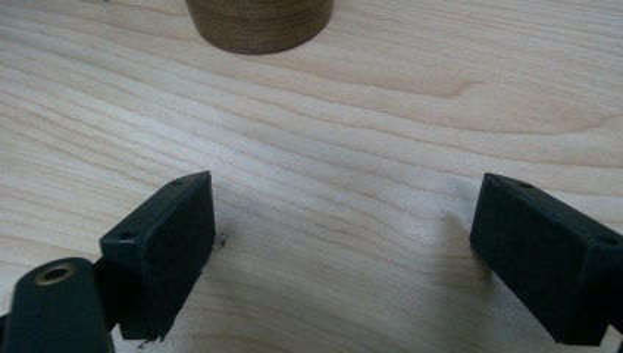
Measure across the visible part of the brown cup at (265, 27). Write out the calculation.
Real size ~ 5.6 cm
Edge pixels: (196, 27), (323, 27)
Apparent size = 323 - 196 = 127 px
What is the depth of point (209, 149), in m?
0.117
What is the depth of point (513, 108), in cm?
12.5
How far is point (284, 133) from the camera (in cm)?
12.0
